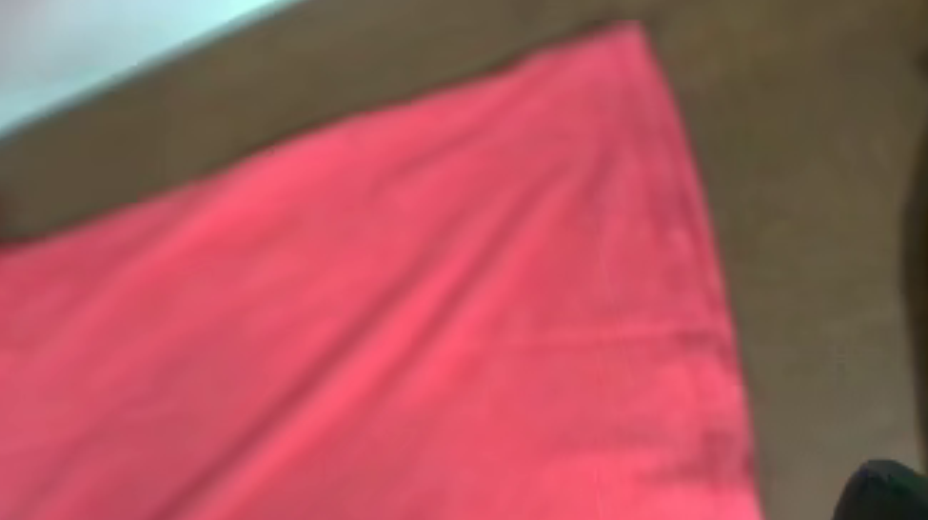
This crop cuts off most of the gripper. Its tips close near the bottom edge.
<question>Exercise: find the lateral displacement from the fingertips to the red cloth seen at (332,401).
[A] left 0.040 meters
[B] right 0.040 meters</question>
<answer>[A] left 0.040 meters</answer>
<question>Checking: how far is the red cloth seen at (332,401) from my camera right now?
[A] 0.322 meters
[B] 0.490 meters</question>
<answer>[B] 0.490 meters</answer>
